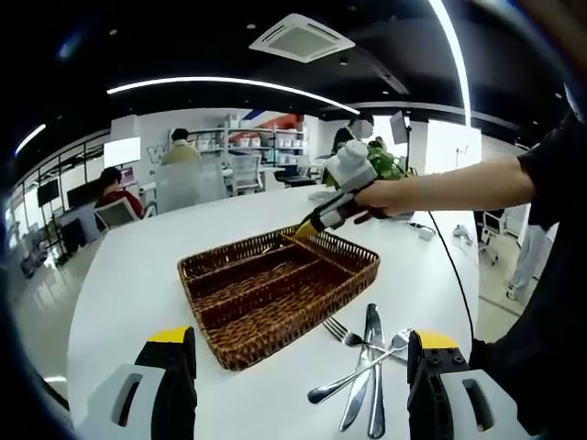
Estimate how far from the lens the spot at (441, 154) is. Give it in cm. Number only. 369.2
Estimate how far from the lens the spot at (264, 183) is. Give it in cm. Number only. 278.5
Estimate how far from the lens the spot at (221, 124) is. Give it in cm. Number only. 371.6
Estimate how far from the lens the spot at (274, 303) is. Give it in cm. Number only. 31.2
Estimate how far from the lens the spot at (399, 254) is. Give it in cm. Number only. 49.7
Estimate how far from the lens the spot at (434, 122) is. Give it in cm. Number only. 352.9
